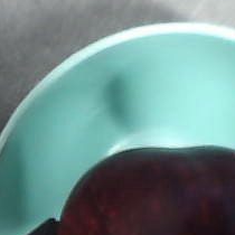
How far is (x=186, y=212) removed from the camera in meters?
0.103

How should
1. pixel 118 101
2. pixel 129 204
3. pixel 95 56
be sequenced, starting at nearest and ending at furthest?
pixel 129 204 < pixel 95 56 < pixel 118 101

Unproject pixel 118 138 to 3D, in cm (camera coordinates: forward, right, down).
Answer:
(20.2, 0.1, 0.8)

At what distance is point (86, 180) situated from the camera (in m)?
0.118

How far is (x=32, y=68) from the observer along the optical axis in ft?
0.677

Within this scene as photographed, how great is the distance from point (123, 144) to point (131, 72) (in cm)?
3.9

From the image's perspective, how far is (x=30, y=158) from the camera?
0.548 feet

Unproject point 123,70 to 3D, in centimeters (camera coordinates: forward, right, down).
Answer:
(17.3, 0.2, -1.6)

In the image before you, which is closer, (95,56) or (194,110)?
(95,56)

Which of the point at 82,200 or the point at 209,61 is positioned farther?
the point at 209,61

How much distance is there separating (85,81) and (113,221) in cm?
7.1

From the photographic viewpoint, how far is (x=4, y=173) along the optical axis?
0.155 meters

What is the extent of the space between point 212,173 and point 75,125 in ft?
0.273

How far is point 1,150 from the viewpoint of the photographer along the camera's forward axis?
151mm

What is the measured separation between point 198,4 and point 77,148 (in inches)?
3.18

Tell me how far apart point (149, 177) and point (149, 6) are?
118 millimetres

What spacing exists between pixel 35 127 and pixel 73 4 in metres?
0.068

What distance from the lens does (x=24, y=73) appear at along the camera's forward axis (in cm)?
20.6

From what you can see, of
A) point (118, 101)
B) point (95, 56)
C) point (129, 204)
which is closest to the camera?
point (129, 204)

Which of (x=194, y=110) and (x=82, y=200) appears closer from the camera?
(x=82, y=200)

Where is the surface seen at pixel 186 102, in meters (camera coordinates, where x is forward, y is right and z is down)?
(0.192, 0.026, -0.006)

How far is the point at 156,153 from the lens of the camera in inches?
4.71

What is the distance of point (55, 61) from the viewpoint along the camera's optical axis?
0.207m
